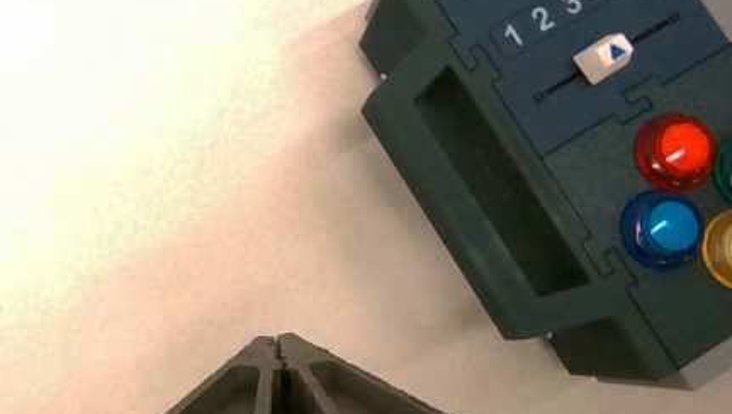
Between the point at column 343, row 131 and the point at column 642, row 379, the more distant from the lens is the point at column 343, row 131.
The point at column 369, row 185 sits 396 mm from the camera.
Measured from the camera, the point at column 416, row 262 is 394 mm away.
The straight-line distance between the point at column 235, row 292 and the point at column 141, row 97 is 116 mm.
